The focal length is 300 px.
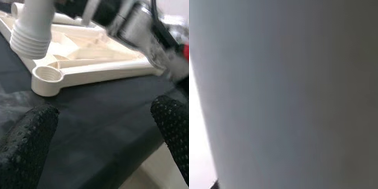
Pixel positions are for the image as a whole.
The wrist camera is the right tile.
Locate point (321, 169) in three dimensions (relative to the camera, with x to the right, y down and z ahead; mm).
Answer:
(6, 13, 49)

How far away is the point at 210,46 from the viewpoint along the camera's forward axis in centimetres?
5.0

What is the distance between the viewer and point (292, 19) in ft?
0.139

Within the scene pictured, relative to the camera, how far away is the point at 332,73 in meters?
0.044

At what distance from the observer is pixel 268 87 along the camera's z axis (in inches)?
1.82

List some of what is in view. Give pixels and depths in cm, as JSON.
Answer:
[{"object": "leg", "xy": [357, 110], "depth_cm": 4.5}]

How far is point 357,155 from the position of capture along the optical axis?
4.7 centimetres

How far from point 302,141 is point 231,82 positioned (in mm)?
15

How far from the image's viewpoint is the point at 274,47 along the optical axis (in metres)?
0.044

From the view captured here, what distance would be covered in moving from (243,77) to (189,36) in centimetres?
1.5

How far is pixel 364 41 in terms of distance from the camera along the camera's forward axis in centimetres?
4.2

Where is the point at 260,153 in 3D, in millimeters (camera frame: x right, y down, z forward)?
(-4, 10, 51)

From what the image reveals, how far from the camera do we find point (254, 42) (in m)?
0.045
